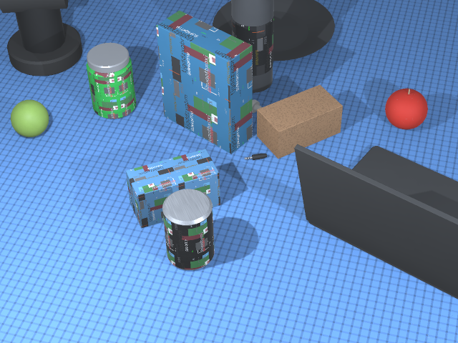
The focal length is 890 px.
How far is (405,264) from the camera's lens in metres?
1.335

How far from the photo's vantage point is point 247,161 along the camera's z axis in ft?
5.058

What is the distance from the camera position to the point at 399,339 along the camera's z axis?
1.269 m

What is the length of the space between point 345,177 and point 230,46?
332 mm

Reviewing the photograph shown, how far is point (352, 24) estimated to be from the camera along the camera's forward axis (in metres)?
1.831

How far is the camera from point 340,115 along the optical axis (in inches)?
61.44

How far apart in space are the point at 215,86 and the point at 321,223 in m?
0.288

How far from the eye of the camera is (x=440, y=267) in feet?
4.187

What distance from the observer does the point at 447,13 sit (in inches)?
73.01

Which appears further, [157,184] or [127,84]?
[127,84]

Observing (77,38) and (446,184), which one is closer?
(446,184)

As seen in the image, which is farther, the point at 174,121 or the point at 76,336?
the point at 174,121

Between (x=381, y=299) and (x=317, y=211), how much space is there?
0.167 m

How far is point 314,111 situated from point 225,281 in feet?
1.182

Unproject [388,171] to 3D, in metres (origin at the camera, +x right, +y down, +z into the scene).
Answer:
(0.269, -0.001, 1.500)

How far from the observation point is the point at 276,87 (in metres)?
1.687

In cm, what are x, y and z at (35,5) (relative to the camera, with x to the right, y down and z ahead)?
(-35.5, -30.5, 163.4)
